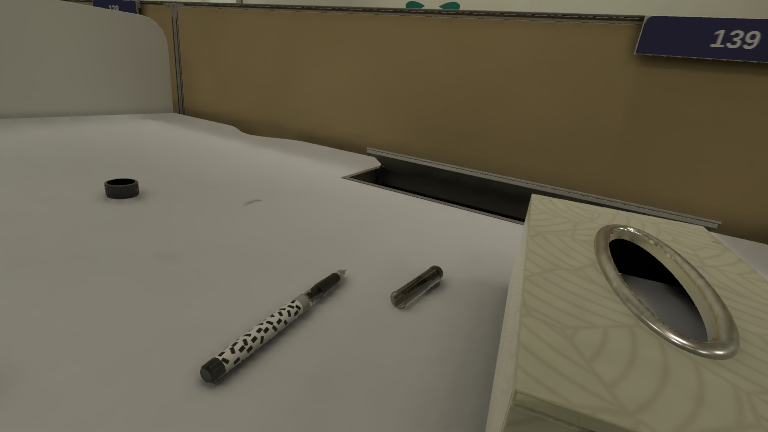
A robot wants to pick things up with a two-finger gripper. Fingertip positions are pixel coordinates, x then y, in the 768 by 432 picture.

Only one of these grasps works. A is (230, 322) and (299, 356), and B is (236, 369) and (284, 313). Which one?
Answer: A

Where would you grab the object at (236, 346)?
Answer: [[270, 308], [313, 326]]

